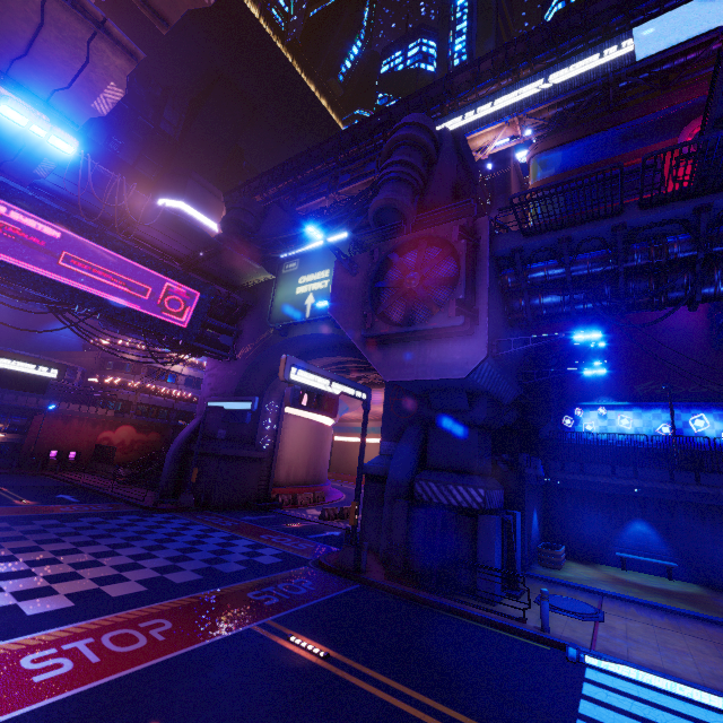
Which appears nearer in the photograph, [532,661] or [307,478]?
[532,661]

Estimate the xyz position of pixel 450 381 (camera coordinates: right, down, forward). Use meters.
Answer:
(3.23, 0.72, 13.17)

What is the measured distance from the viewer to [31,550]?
12844mm

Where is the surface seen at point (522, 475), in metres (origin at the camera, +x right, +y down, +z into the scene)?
(7.57, 5.34, 17.00)

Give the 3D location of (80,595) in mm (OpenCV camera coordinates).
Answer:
(-7578, 6327, 9758)

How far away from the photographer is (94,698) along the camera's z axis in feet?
19.9

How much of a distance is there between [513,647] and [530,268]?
38.6 feet

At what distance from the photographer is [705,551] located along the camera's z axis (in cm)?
1738

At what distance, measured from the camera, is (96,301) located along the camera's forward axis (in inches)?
813

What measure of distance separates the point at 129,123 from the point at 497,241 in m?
80.6

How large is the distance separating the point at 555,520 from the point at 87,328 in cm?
5558

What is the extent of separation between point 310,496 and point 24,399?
29.3 m

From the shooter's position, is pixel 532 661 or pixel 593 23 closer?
pixel 532 661

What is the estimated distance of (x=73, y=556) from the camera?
12742 millimetres

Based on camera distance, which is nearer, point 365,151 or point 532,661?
point 532,661

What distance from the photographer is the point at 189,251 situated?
75.1 ft

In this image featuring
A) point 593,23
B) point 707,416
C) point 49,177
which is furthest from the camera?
point 593,23

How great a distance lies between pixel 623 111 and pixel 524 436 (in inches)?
1322

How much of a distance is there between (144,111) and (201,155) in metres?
11.3

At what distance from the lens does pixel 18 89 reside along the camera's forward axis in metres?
9.47

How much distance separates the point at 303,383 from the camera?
41.6 feet

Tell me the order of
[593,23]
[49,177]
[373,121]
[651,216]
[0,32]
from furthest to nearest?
[373,121], [593,23], [49,177], [651,216], [0,32]

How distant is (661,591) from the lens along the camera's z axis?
15.4 meters
